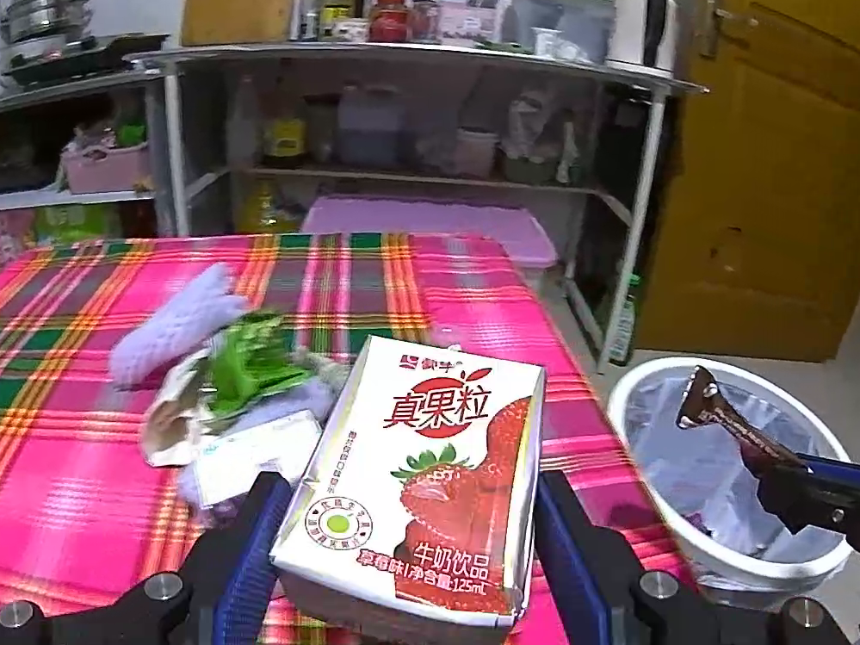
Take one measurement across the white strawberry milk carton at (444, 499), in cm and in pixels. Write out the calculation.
Actual size ~ 4.8 cm
Opposite edges: (305, 474), (532, 515)
Size in pixels = sqrt((532 - 305)**2 + (515 - 474)**2) = 231 px
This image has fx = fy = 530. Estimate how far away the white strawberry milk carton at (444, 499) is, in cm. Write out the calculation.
Depth = focal length * actual size / size in pixels = 530 * 4.8 / 231 = 11.0 cm
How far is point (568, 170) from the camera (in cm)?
128.4
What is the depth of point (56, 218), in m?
1.08
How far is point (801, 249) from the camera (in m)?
1.19
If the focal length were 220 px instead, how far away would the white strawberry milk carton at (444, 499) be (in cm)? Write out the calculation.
Depth = focal length * actual size / size in pixels = 220 * 4.8 / 231 = 4.6 cm
